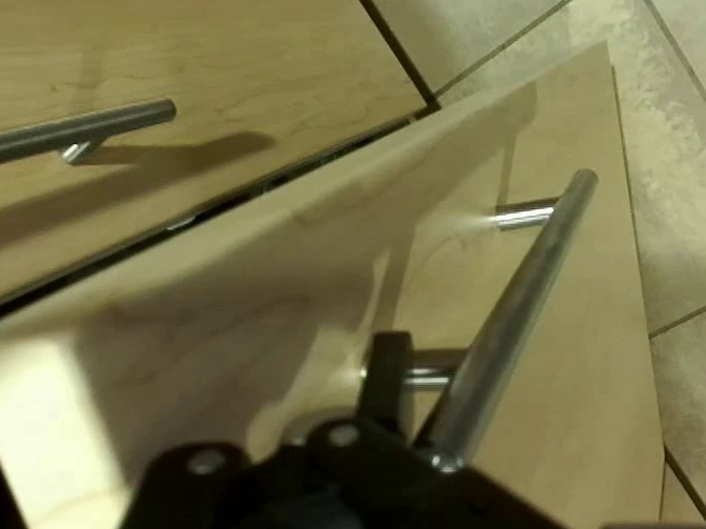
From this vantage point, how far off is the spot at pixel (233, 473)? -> I'd estimate 10.8 cm.
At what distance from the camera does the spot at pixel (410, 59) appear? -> Roughly 82.7 cm from the viewpoint.
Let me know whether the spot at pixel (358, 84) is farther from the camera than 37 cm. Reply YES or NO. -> YES.
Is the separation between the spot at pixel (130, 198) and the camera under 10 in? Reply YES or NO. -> NO.
